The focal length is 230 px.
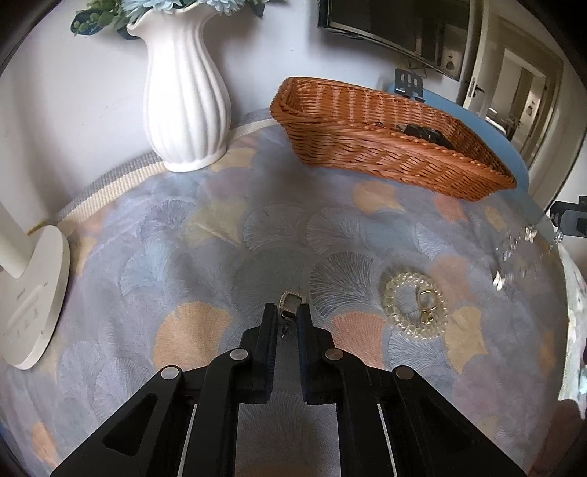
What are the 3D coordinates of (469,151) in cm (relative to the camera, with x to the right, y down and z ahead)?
(26.4, -14.5, 22.9)

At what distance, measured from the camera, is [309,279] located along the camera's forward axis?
146 mm

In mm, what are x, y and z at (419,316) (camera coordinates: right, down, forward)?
(89, 45, 131)

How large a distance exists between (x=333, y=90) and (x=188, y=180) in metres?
0.239

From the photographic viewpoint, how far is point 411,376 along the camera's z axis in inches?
2.47

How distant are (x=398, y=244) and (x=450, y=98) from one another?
5.277 feet

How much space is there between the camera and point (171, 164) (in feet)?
0.660

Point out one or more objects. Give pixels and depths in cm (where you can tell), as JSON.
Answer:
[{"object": "white vase", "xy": [185, 91], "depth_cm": 14.3}, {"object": "clear spiral hair tie", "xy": [415, 306]}, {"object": "small gold earring", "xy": [289, 303], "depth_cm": 13.5}]

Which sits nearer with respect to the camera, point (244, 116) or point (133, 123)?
point (133, 123)

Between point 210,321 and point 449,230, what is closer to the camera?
point 210,321

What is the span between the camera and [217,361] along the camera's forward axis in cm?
7.3

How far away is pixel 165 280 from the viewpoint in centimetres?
13.9

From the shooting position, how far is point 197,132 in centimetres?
17.5

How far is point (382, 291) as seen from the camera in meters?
0.142

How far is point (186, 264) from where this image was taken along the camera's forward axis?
0.148 m

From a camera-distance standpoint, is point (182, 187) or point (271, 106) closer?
point (271, 106)

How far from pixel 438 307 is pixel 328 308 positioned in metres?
0.084

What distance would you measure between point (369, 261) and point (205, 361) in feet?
0.418
